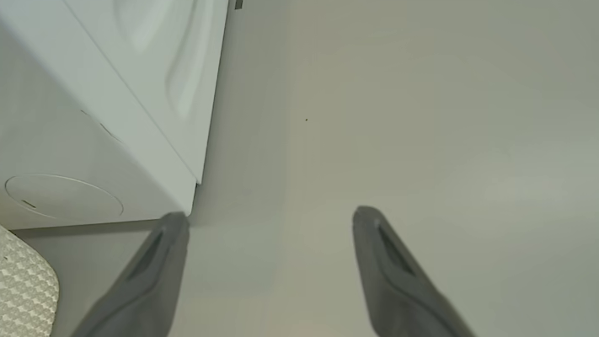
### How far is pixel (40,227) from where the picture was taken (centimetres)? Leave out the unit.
48.7

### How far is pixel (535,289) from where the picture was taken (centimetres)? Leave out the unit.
35.6

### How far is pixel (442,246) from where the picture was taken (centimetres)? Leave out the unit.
38.9

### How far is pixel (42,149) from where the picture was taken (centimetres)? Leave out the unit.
32.0

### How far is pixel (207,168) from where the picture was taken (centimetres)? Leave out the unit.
49.3

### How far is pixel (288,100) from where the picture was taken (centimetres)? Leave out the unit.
52.4

